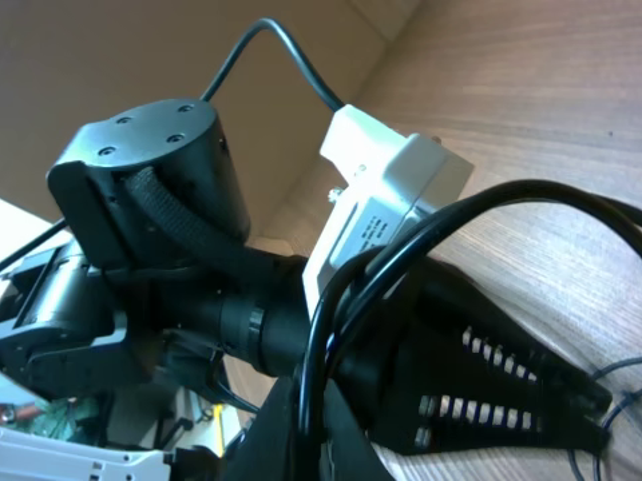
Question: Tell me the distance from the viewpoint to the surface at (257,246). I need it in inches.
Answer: Maybe 36 in.

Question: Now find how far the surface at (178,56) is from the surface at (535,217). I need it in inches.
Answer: About 26 in.

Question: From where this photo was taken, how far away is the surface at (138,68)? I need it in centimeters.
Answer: I'd say 76 cm.

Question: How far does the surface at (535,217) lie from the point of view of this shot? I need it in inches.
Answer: The camera is 17 in from the surface at (535,217).

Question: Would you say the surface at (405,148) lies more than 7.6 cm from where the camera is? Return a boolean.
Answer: true

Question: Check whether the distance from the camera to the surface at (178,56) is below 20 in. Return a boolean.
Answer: false

